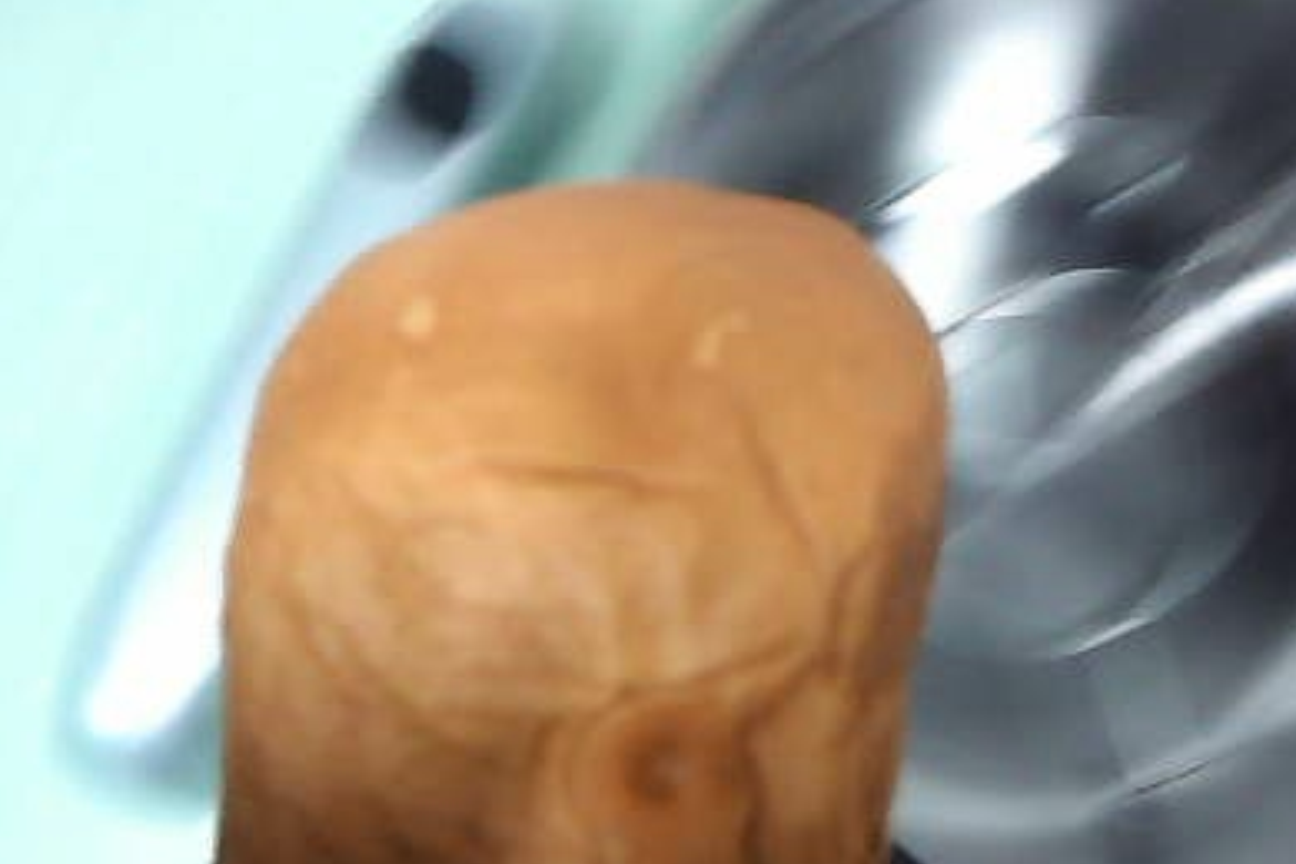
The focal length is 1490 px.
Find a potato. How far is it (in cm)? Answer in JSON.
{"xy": [573, 752], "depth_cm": 8.4}
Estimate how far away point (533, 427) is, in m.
0.085
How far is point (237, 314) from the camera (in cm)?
26.4
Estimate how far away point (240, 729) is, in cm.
9.3
